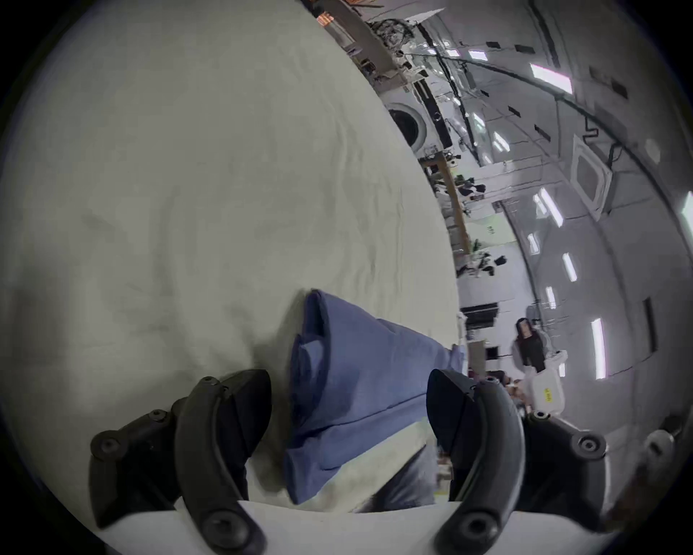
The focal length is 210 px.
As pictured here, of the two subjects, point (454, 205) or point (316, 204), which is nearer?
point (316, 204)

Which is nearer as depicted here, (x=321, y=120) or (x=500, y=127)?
(x=321, y=120)

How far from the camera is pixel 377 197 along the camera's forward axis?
0.279 metres

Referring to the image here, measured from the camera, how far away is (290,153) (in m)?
0.141

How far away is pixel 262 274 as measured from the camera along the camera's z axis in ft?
0.363

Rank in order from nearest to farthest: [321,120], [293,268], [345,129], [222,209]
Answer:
1. [222,209]
2. [293,268]
3. [321,120]
4. [345,129]

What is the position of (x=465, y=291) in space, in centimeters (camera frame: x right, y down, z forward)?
(287.7, 32.5, 447.2)

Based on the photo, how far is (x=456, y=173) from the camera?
5702mm

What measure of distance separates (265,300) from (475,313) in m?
6.576

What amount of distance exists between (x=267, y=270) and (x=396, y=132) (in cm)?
79.6

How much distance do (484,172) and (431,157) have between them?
233.59 inches

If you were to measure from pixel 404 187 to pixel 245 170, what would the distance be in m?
0.429

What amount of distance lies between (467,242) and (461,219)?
0.445 metres

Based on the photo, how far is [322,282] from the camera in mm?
153

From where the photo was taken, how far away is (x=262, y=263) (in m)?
0.112

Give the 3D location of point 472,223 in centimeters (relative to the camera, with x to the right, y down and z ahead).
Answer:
(348.7, -150.1, 489.3)

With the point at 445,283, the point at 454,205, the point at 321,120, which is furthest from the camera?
the point at 454,205

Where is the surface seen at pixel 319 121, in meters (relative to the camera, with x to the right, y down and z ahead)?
(-0.030, -0.171, 0.182)

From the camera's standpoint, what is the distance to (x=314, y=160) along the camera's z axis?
6.52 inches

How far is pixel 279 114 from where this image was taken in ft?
0.436

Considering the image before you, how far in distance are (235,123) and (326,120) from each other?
0.134 m

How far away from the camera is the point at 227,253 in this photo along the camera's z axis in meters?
0.093
